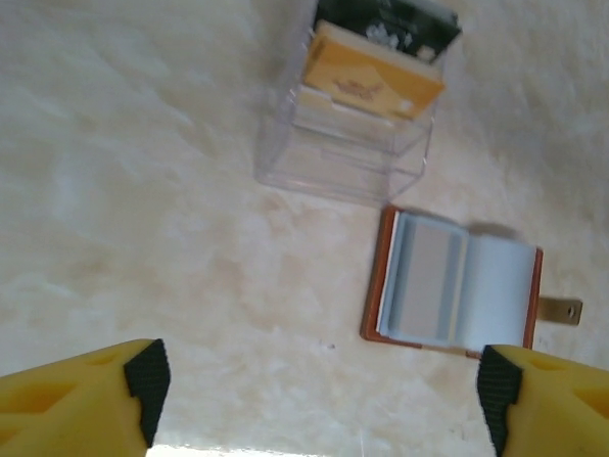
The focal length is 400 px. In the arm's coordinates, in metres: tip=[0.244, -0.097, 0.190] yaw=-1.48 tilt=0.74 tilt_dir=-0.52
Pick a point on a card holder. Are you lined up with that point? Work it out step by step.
Card holder: at (455, 293)
Where the gripper would land, going straight down: (190, 301)
Offset right in the picture ≈ 0.205 m
Offset up in the picture ≈ 0.001 m
Picture right, in the arm's axes = (cos(yaw), sin(yaw)) = (cos(-1.48), sin(-1.48)) = (0.091, -0.996)
Picture up, in the arm's axes = (-sin(yaw), cos(yaw)) = (0.996, 0.091)
Move = offset right × picture right + offset up × picture up = 0.205 × (0.091, -0.996) + 0.001 × (0.996, 0.091) = (0.020, -0.204) m
Target = tip + move = (0.244, -0.097) + (0.020, -0.204) = (0.264, -0.301) m
Distance to move = √(0.020² + (-0.204)²) = 0.205 m
Lined up (within 0.02 m)? 0.205 ≥ 0.02, so no
